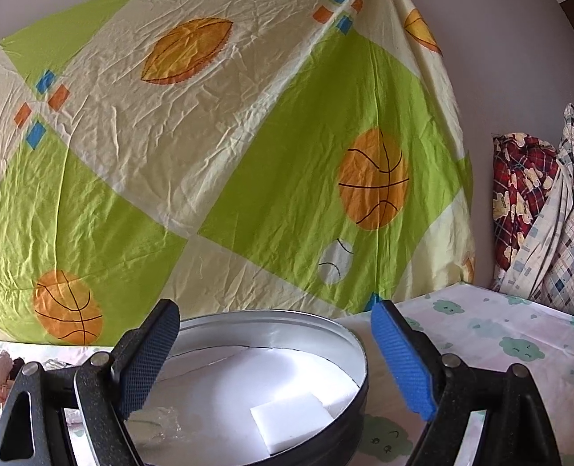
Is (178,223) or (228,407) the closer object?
(228,407)

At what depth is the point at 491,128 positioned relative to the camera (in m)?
0.50

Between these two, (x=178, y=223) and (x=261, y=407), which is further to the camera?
(x=178, y=223)

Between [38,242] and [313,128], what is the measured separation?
0.48m

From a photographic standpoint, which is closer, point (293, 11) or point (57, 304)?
point (57, 304)

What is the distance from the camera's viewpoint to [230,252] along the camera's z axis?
0.40 meters

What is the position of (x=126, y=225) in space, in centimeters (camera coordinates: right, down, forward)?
(-22.7, -1.0, 33.9)

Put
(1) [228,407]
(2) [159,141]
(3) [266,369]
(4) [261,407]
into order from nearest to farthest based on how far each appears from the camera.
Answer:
(4) [261,407] < (1) [228,407] < (3) [266,369] < (2) [159,141]

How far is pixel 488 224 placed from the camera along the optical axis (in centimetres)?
50.4

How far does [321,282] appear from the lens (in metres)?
0.43

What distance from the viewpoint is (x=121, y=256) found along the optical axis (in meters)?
0.34

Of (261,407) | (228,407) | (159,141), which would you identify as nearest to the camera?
(261,407)

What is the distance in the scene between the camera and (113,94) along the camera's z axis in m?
0.31

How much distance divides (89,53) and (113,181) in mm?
242

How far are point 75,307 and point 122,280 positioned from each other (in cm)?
11.0

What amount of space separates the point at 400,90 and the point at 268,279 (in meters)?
0.40

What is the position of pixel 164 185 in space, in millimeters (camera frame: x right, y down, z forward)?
(-170, -66, 349)

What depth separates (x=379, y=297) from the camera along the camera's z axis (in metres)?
0.45

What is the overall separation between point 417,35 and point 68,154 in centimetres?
67.9

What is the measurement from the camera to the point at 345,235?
0.42m

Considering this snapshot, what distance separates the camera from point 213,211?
373 millimetres

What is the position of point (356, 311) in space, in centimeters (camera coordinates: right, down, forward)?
(11.8, 13.4, 44.3)

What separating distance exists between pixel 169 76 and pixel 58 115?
0.656 ft
